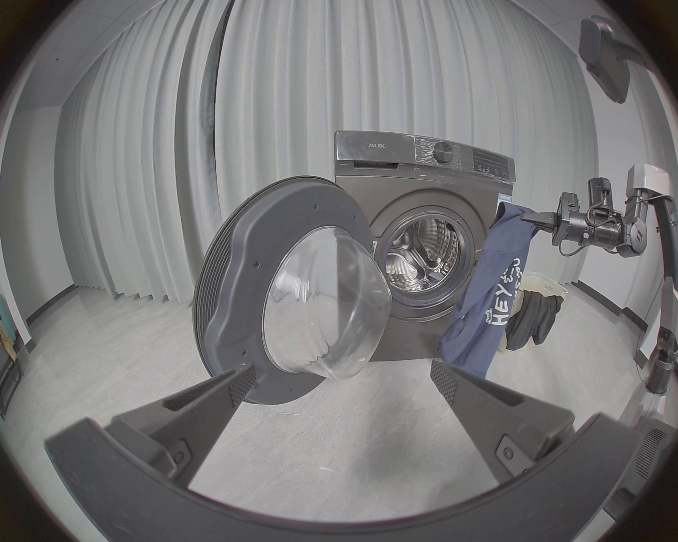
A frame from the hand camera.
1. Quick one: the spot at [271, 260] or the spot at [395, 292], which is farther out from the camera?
The spot at [395, 292].
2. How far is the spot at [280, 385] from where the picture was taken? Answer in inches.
About 11.3 inches.
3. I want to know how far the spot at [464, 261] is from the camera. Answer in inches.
About 22.3 inches.
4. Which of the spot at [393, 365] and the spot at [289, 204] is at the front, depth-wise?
The spot at [289, 204].
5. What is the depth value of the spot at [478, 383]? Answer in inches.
About 2.4 inches.
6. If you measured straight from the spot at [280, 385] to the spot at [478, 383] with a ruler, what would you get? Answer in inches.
About 12.6 inches.
